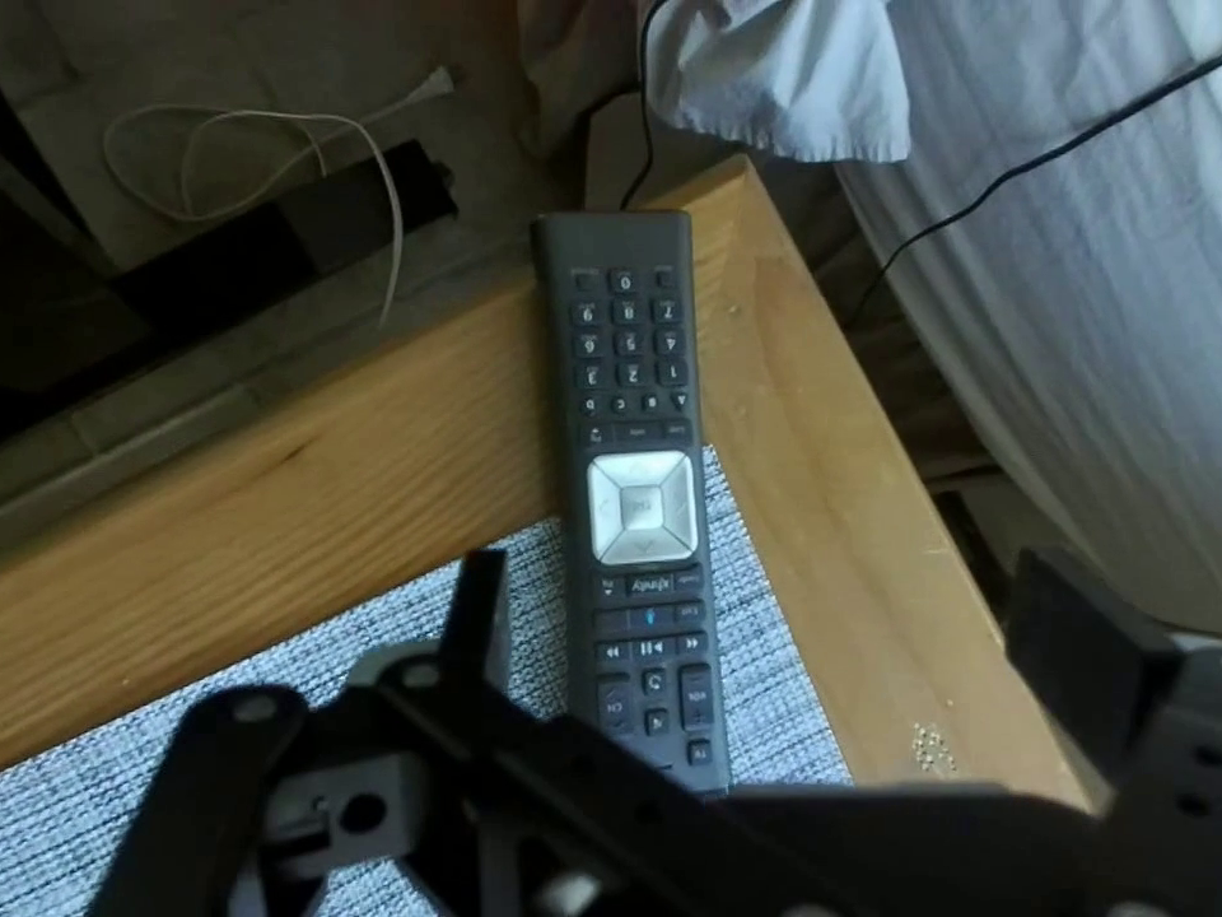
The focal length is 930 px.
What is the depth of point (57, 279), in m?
0.52
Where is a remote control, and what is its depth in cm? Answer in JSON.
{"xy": [614, 256], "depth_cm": 29.7}
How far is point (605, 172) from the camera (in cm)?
87.2
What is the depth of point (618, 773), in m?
0.09
